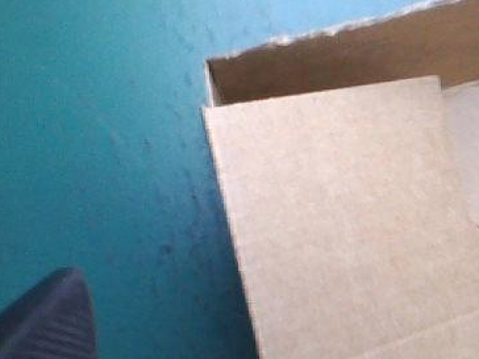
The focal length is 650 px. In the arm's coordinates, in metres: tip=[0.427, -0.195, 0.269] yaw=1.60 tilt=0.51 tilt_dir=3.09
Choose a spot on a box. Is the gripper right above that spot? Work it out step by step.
Box: at (354, 236)
Where the gripper would land: (278, 277)
Offset right in the image ≈ 0.026 m
Offset up in the image ≈ 0.012 m
Image right, in the arm's axes = (cos(yaw), sin(yaw)) = (cos(1.60), sin(1.60)) = (-0.029, 1.000)
Image up, in the arm's axes = (-sin(yaw), cos(yaw)) = (-1.000, -0.029)
Move = offset right · image right + offset up · image up = 0.026 · (-0.029, 1.000) + 0.012 · (-1.000, -0.029) = (-0.013, 0.026) m
Target = tip + move = (0.427, -0.195) + (-0.013, 0.026) = (0.414, -0.169) m
Distance to move = √((-0.013)² + 0.026²) = 0.029 m
Lined up (within 0.02 m)? 0.029 ≥ 0.02, so no
